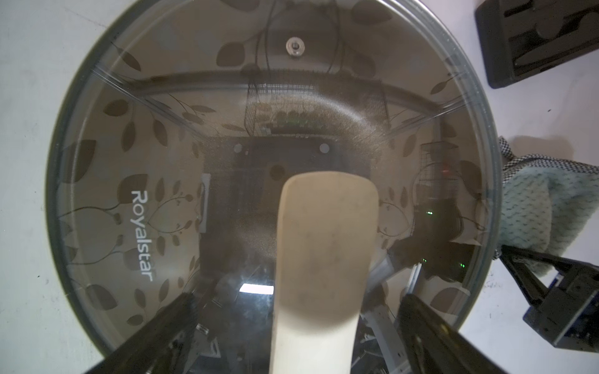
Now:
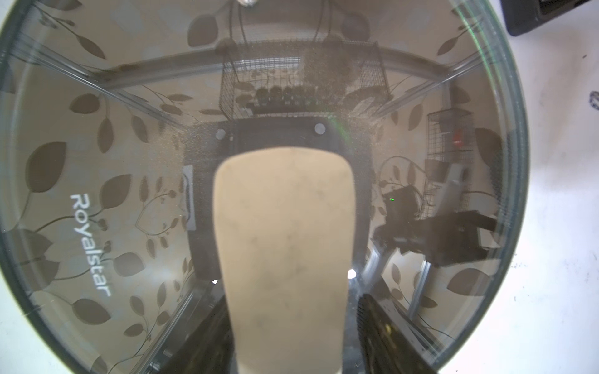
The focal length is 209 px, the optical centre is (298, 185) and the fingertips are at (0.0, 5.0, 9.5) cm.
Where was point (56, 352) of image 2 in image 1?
[87, 332]
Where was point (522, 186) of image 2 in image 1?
[496, 214]
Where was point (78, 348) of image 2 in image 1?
[104, 330]
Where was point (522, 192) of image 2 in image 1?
[496, 220]
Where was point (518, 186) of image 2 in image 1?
[493, 215]
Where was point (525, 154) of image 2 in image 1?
[498, 188]
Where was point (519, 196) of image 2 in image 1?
[493, 223]
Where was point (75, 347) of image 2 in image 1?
[102, 328]
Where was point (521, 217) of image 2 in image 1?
[493, 243]
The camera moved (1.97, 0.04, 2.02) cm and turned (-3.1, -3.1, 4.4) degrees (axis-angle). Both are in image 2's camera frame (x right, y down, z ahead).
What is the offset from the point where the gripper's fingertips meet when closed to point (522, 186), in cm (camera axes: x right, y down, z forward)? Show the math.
In image 1: (496, 214)
Lens distortion: small
Corrected for the turn = (496, 214) rotated by (3.1, 3.1, -4.4) degrees = (519, 187)
Shift in x = 519 - 522 = -3 px, too small to triangulate
Estimated depth ~ 14.2 cm
Right of the camera = (x - centre x) * depth / focal length = (522 - 298) * 14.2 / 209 = 15.2 cm
Down from the camera = (y - centre y) * depth / focal length = (186 - 185) * 14.2 / 209 = 0.1 cm
Offset = (right, down, depth) - fingertips = (15.2, 0.1, 14.2) - (0.0, 5.0, 9.5) = (15.2, -4.9, 4.7) cm
Would closing now pinch that exact spot? no
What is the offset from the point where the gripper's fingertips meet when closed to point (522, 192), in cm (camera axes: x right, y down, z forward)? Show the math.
In image 1: (496, 220)
Lens distortion: small
Corrected for the turn = (496, 220) rotated by (3.1, 3.1, -4.4) degrees = (519, 194)
Shift in x = 519 - 522 = -3 px, too small to triangulate
Estimated depth ~ 14.3 cm
Right of the camera = (x - centre x) * depth / focal length = (522 - 298) * 14.3 / 209 = 15.3 cm
Down from the camera = (y - centre y) * depth / focal length = (192 - 185) * 14.3 / 209 = 0.5 cm
Offset = (right, down, depth) - fingertips = (15.3, 0.5, 14.3) - (0.0, 5.0, 9.5) = (15.3, -4.5, 4.8) cm
Would closing now pinch that exact spot? no
